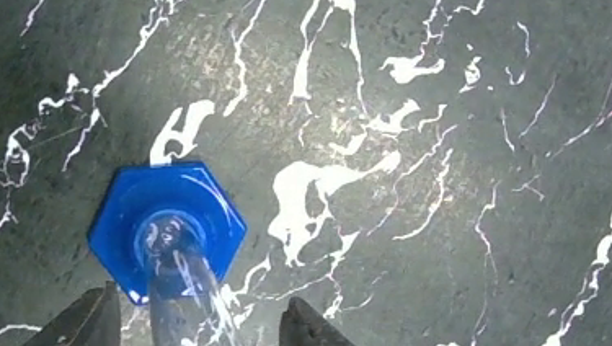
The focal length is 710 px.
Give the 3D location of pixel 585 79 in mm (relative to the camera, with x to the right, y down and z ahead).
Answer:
(105, -35, 289)

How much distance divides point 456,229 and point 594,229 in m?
0.059

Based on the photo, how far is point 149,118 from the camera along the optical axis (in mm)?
250

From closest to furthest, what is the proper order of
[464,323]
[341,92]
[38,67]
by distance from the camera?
[38,67] → [341,92] → [464,323]

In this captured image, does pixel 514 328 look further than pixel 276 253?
Yes

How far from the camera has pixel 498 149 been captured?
0.936ft

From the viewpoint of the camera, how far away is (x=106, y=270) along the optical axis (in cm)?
25.1

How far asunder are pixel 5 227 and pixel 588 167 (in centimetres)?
22.6

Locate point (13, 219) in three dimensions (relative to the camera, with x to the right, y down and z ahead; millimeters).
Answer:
(-105, 17, 243)

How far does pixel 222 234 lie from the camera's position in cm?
25.5

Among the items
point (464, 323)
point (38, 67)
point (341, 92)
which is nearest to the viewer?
point (38, 67)

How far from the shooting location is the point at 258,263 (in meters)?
0.268

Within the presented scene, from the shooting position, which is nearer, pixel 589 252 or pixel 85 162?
pixel 85 162

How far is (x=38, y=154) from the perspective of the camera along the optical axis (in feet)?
0.793

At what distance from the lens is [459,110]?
0.913ft

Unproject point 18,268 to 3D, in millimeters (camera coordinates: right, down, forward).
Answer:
(-105, 35, 246)

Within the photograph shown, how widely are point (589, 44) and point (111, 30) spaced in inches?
7.06

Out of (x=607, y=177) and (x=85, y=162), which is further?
(x=607, y=177)

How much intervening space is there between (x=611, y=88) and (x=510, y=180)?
5.2 cm

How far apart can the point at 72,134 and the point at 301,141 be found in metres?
0.083

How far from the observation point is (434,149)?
10.97 inches

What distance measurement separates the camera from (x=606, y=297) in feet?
1.012

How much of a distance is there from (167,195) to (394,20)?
10.4 cm
